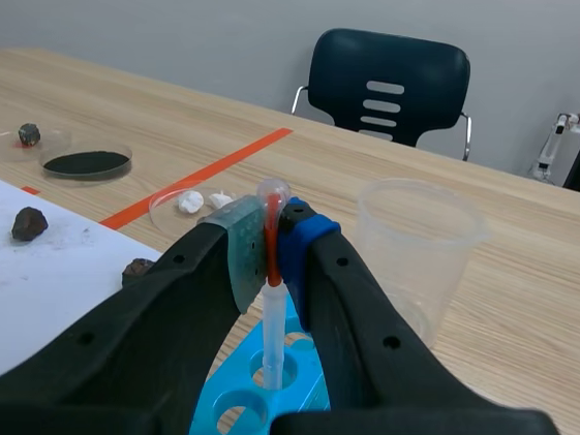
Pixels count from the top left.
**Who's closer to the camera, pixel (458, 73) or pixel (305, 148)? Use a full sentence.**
Of pixel (458, 73) and pixel (305, 148), the lower depth value goes to pixel (305, 148).

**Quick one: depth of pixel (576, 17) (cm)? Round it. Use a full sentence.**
The camera sees pixel (576, 17) at a depth of 128 centimeters.

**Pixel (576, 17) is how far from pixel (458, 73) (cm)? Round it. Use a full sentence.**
The distance separating pixel (458, 73) and pixel (576, 17) is roughly 61 centimeters.

